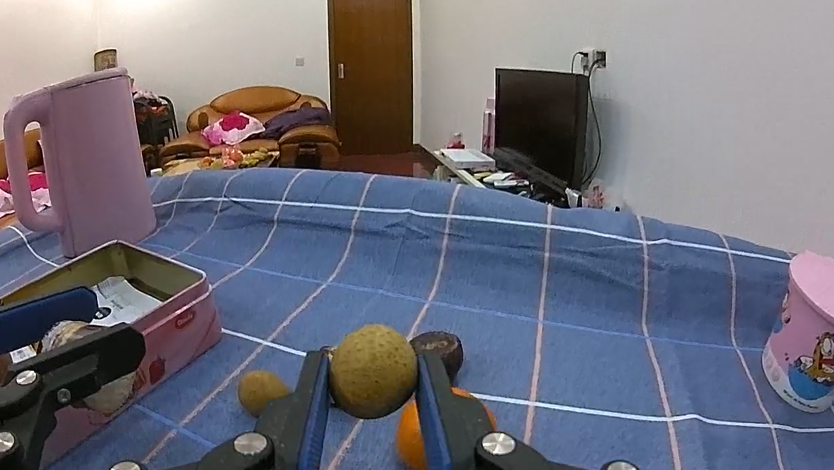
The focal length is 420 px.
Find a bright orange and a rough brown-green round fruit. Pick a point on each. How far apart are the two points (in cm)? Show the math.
Bright orange: at (407, 440), depth ≈ 17.7 cm
Rough brown-green round fruit: at (373, 366), depth ≈ 10.8 cm
Offset across the image ≈ 5.7 cm
Depth offset = 17.7 - 10.8 = 6.9 cm
Straight-line distance = √(offset across the image² + depth offset²) = √(5.7² + 6.9²) = 8.9 cm
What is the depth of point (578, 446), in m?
0.18
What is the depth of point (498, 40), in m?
2.23
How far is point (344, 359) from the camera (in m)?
0.11
